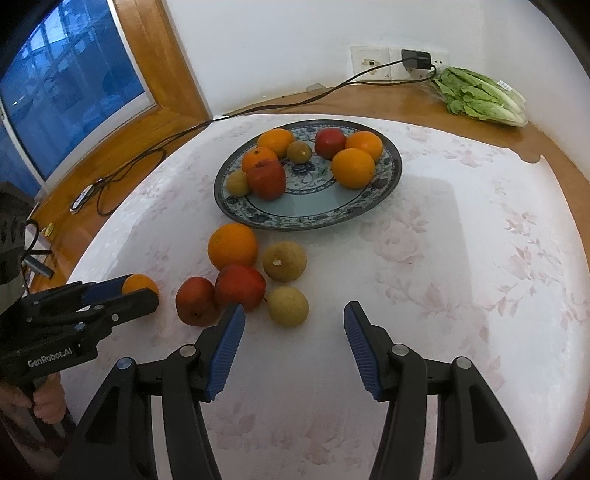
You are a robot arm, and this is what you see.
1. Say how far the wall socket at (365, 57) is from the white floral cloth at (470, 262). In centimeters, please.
47
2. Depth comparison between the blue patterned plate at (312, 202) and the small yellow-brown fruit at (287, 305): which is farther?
blue patterned plate
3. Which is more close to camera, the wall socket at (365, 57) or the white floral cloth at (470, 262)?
white floral cloth
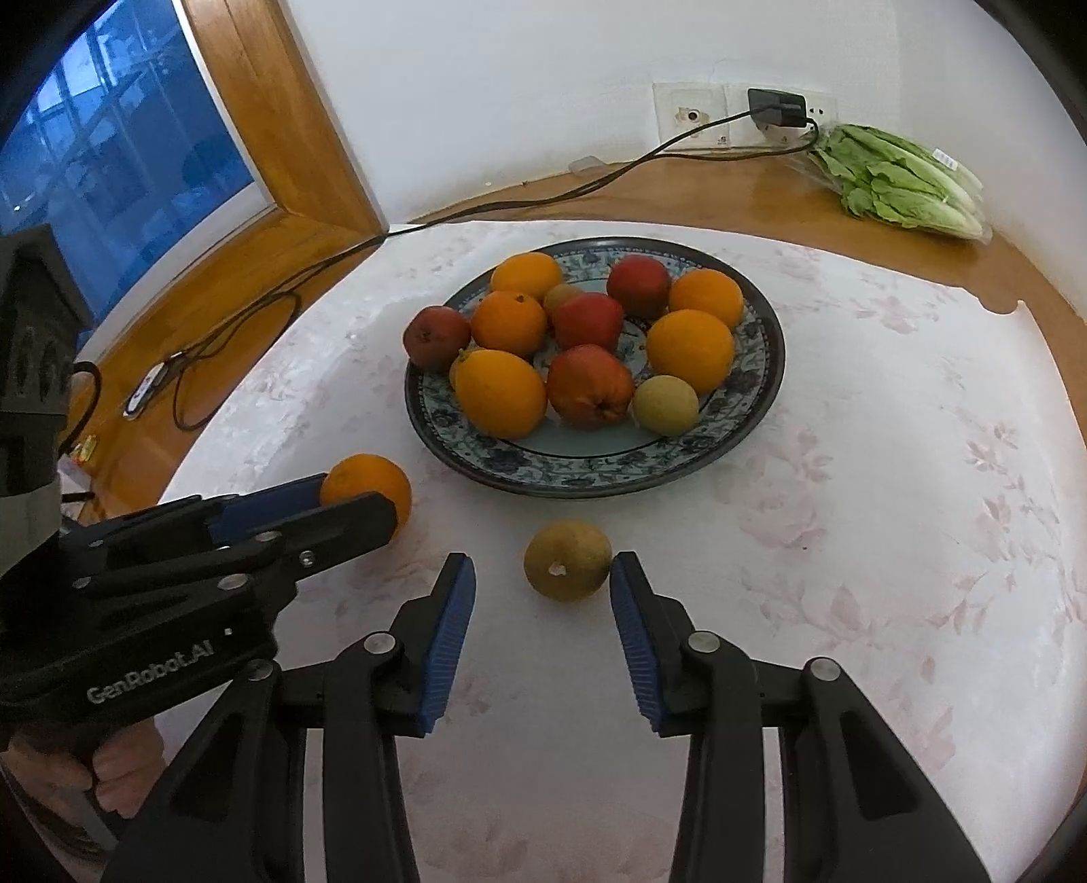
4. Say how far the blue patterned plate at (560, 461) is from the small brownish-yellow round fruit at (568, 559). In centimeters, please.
5
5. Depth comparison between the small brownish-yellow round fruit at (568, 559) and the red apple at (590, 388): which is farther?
red apple
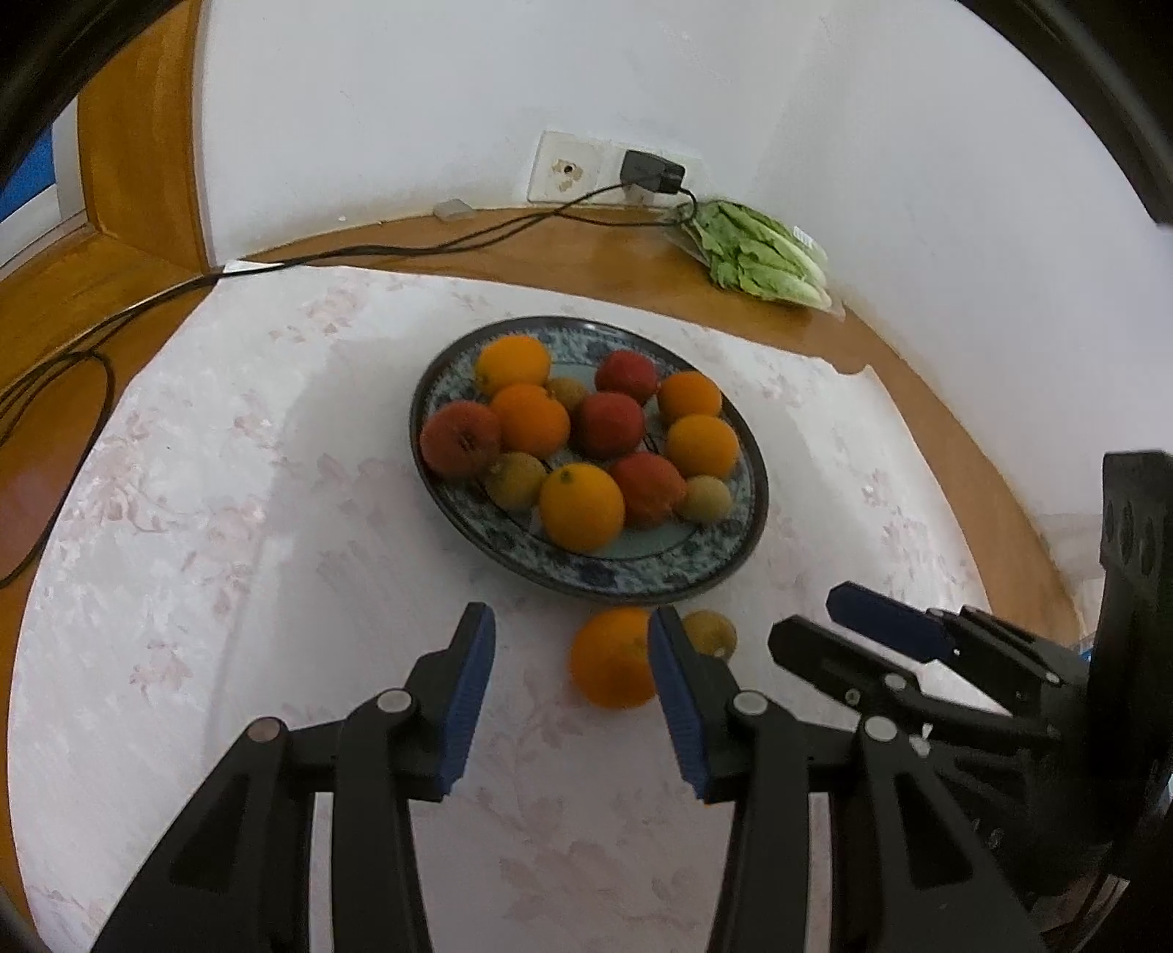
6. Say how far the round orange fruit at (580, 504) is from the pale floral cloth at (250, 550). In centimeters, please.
13
